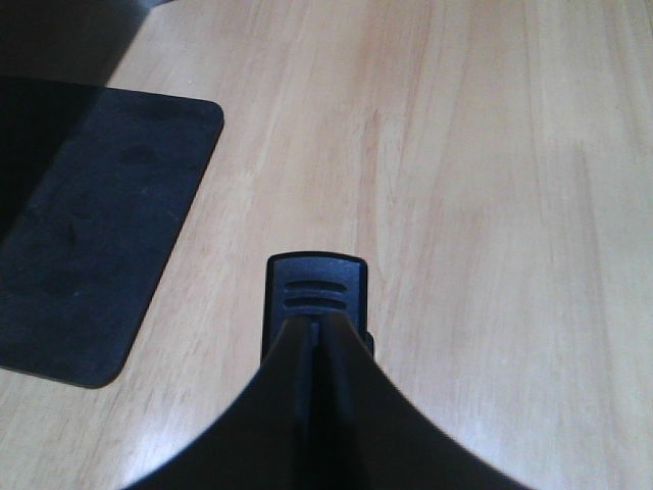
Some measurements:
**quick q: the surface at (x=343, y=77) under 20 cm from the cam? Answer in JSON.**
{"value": false}

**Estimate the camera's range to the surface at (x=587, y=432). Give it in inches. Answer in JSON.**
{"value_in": 8.2}

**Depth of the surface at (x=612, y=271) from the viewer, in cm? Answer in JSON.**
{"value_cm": 24.3}

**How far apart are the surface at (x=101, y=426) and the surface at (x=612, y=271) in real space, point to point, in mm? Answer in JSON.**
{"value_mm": 249}

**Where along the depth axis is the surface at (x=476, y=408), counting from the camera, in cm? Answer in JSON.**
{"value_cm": 21.8}

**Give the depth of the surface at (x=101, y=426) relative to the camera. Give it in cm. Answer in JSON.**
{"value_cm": 22.9}

